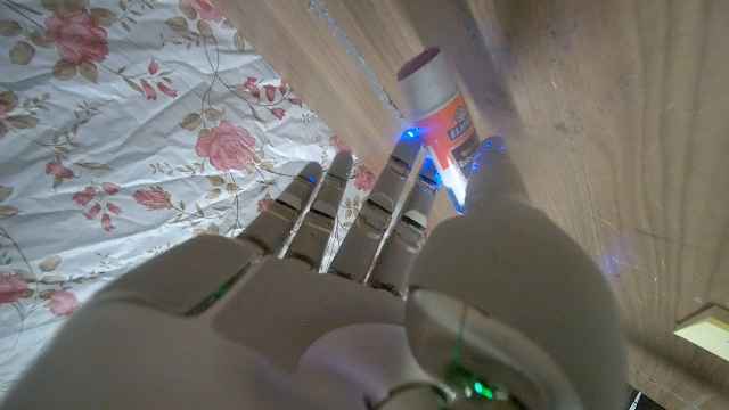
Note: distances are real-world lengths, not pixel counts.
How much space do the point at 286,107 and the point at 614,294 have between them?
50.9cm

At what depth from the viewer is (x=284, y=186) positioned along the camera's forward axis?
0.491 m

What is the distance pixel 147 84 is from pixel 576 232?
1.773 feet

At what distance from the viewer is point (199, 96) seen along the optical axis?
38.8 centimetres

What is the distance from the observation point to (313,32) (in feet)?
0.778

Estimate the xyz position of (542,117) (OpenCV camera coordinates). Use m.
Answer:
(0.100, -0.051, 0.146)

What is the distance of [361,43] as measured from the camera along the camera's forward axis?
0.203 metres

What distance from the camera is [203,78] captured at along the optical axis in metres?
0.385

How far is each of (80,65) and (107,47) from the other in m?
0.038

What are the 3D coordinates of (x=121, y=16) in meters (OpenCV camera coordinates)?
(-0.317, -0.233, 0.326)

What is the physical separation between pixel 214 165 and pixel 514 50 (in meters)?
0.442

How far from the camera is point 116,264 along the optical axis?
39.4 cm

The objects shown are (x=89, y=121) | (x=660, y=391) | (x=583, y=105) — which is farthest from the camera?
(x=660, y=391)

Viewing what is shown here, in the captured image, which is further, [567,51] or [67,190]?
[67,190]

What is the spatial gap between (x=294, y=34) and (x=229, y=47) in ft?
0.629

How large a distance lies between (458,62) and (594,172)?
0.103 meters

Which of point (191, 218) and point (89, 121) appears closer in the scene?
point (89, 121)

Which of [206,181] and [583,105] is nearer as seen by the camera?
[583,105]

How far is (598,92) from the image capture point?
0.115m

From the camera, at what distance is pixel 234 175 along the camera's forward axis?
444 millimetres

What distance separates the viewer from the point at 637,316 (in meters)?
0.275

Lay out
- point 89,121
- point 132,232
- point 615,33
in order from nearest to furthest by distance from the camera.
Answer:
point 615,33, point 89,121, point 132,232

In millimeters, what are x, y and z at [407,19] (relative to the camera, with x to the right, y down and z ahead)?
(23, -108, 153)
